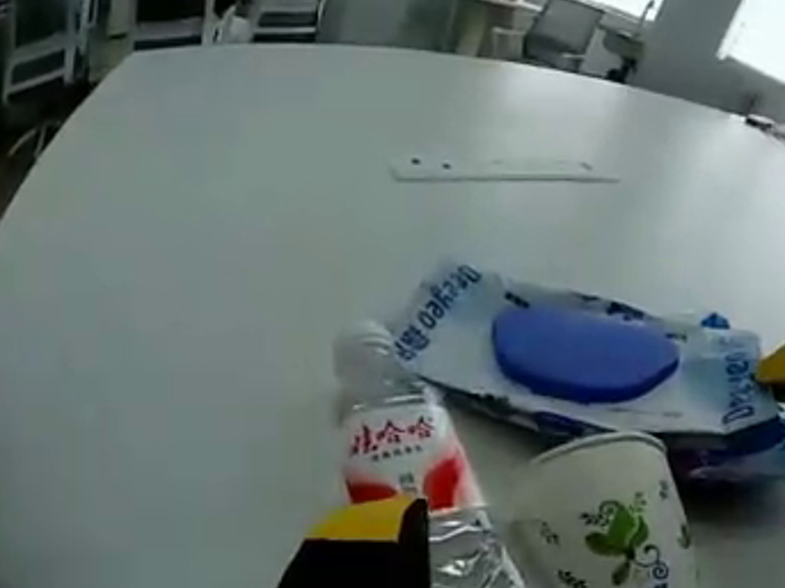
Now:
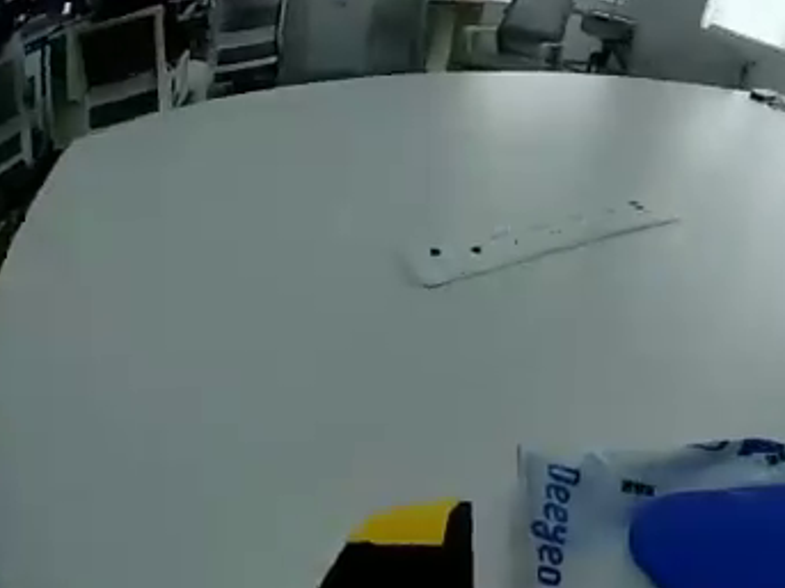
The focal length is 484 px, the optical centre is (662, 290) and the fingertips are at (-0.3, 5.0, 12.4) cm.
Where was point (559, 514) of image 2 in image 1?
[453, 291]
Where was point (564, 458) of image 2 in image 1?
[473, 265]
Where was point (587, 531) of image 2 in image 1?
[468, 310]
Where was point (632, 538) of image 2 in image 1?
[497, 321]
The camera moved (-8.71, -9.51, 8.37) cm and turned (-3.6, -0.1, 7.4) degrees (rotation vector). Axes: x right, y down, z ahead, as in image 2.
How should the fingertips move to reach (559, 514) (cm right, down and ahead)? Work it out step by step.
Same point in image 1: (453, 291)
Lens distortion: too large to triangulate
Depth ≈ 19.0 cm
Right of the camera ≈ -4.4 cm
Down from the camera ≈ 9.7 cm
From the fingertips = (right, down, depth) − fingertips = (-4.4, 9.7, 19.0) − (-0.3, 5.0, 12.4) = (-4.1, 4.7, 6.6) cm
If I closed now, would that point be between the fingertips? no
